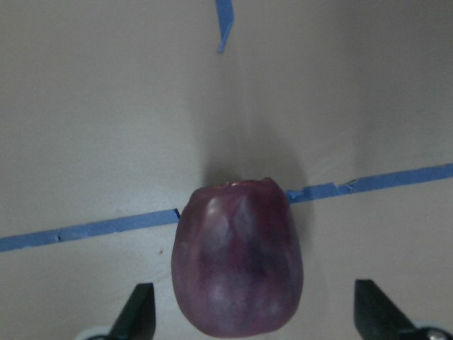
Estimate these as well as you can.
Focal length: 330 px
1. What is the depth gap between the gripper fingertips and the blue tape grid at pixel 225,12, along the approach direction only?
Roughly 2.3 inches.
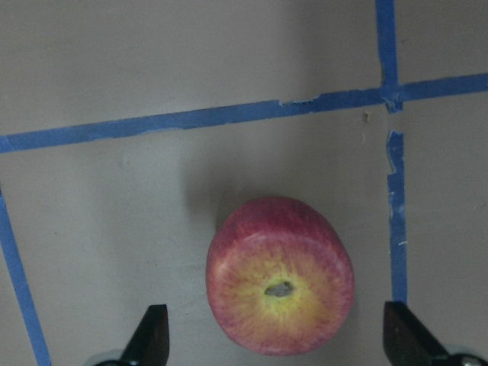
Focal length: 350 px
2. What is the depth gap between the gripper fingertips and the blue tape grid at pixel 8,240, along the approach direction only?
Roughly 2.3 inches.
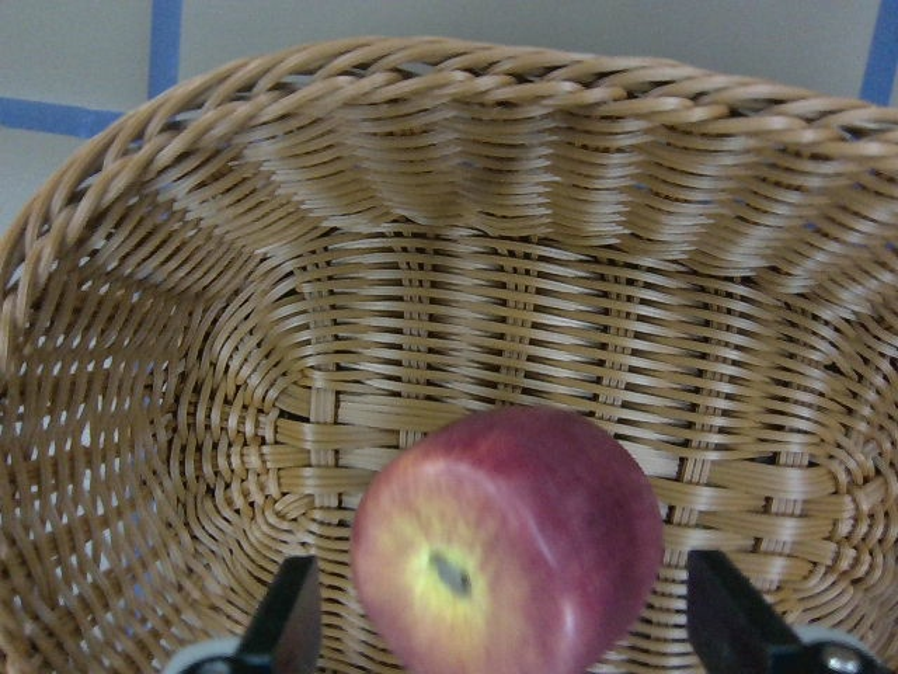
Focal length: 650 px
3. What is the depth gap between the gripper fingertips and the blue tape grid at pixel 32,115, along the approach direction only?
Roughly 2.9 inches.
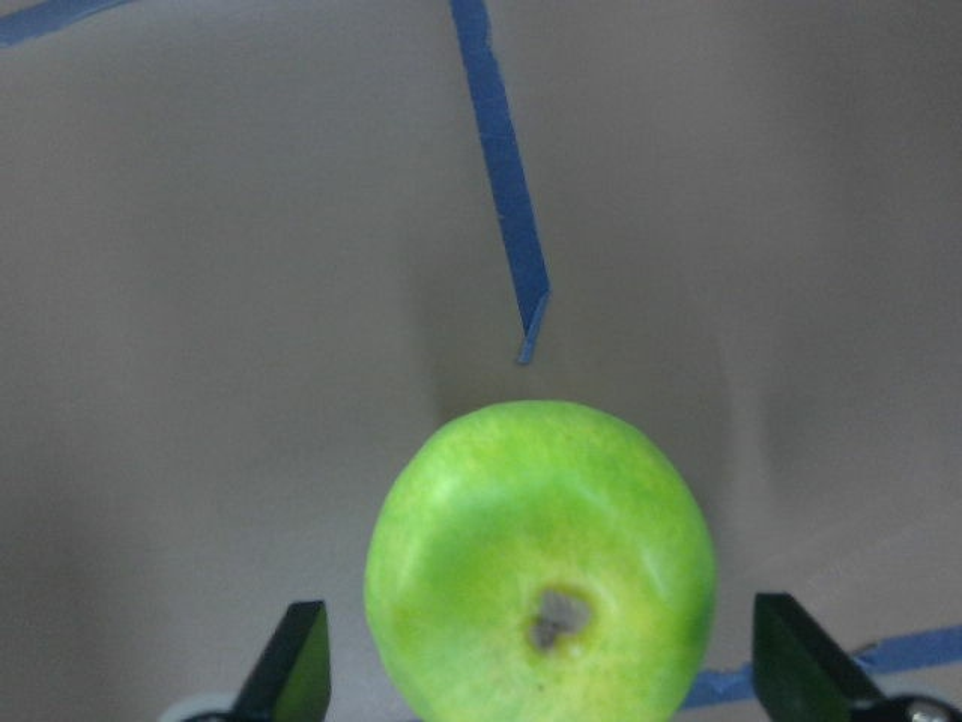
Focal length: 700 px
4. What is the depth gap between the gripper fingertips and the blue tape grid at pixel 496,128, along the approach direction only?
Roughly 2.0 inches.
